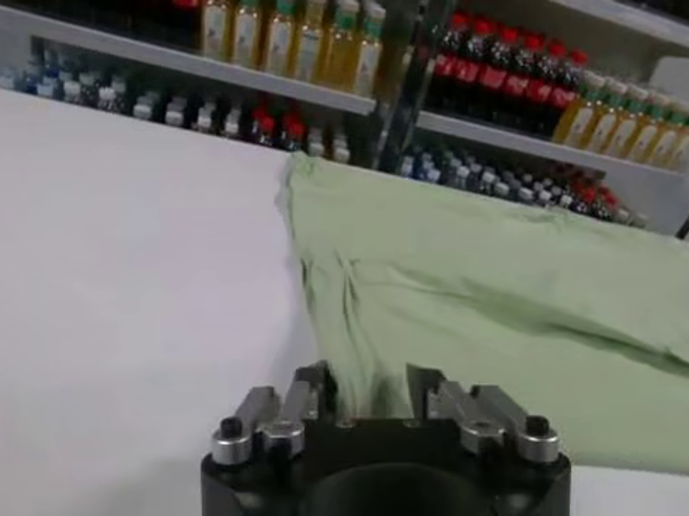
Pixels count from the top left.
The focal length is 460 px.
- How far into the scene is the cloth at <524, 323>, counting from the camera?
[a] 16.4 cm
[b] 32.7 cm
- [b]
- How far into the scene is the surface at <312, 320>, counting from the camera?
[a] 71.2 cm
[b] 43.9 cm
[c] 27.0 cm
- [c]
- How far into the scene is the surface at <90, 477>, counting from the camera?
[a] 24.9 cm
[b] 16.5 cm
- [b]
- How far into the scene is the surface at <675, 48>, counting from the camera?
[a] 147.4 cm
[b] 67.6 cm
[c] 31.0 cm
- [a]
